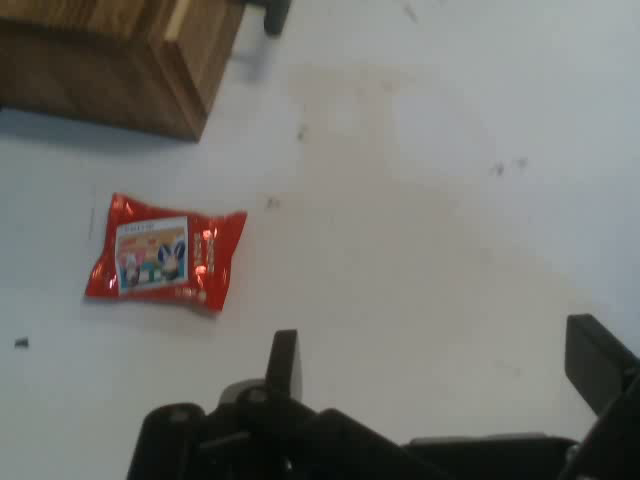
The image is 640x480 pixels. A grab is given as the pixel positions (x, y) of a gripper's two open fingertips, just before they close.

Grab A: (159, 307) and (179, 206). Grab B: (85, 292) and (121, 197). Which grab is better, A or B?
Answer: A

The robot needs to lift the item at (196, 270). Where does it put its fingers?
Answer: [[153, 309], [181, 208]]

